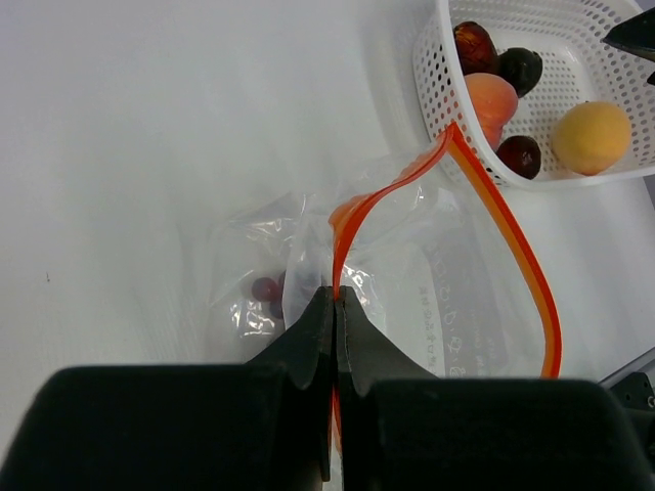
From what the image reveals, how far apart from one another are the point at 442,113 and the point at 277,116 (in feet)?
0.527

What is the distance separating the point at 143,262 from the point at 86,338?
0.065 meters

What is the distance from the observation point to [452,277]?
1.366ft

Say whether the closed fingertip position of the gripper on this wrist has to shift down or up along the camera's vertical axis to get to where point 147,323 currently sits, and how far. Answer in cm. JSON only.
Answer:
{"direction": "down", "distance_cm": 3.9}

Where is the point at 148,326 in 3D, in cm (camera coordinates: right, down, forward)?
(-13.7, 6.0, 29.6)

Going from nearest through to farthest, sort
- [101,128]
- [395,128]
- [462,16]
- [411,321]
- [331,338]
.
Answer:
[331,338] → [101,128] → [411,321] → [395,128] → [462,16]

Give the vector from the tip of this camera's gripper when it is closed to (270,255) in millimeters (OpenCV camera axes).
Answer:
(-54, -11, 194)

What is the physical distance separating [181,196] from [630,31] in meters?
0.376

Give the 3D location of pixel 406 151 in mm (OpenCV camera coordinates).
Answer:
(78, -99, 420)

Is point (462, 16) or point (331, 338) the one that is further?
point (462, 16)

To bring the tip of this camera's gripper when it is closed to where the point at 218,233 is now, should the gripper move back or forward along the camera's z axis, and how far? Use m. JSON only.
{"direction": "forward", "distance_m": 0.179}

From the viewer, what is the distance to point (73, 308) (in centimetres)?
27.9

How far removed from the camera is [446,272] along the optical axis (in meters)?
0.414

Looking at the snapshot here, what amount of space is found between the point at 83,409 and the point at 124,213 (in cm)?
30.7

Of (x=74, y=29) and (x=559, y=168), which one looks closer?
(x=74, y=29)

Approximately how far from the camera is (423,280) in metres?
0.402

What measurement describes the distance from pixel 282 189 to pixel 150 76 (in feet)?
0.470

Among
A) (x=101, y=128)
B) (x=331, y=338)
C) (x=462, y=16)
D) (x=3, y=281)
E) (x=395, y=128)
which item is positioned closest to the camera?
(x=331, y=338)

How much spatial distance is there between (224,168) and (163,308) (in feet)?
0.411

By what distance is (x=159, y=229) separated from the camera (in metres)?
0.311

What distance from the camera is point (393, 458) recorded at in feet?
0.100

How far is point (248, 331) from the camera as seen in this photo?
324mm

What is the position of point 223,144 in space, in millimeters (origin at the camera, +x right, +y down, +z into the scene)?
(-94, -87, 344)

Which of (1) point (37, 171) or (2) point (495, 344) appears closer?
(1) point (37, 171)

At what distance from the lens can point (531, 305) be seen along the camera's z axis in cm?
45.2

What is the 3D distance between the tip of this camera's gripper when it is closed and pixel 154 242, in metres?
0.212

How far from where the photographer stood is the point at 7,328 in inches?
10.36
